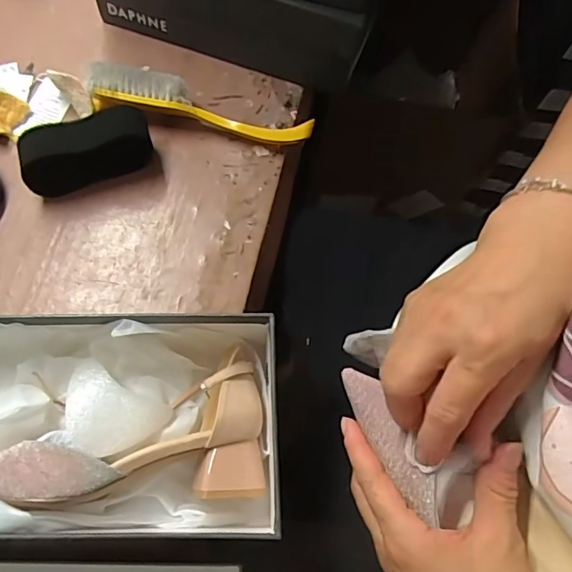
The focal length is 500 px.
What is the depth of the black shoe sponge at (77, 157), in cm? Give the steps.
Edges: (19, 169), (149, 132)
Physical size ≈ 13.3 cm
Size in the image = √((149 - 19)² + (169 - 132)²) = 135 px
Distance = focal length × physical size / size in the image = 500 × 13.3 / 135 = 49.3 cm
